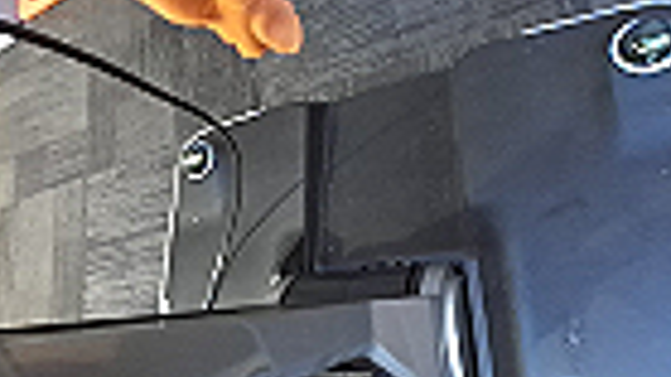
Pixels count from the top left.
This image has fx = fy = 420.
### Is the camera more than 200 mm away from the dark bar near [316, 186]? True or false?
True.

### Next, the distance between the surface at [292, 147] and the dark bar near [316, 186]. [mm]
Somewhere around 62 mm.

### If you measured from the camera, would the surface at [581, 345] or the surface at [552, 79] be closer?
That's the surface at [581, 345].

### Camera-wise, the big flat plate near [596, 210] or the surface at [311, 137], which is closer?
Going with the big flat plate near [596, 210].

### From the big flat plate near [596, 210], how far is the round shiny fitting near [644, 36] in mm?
About 165 mm.

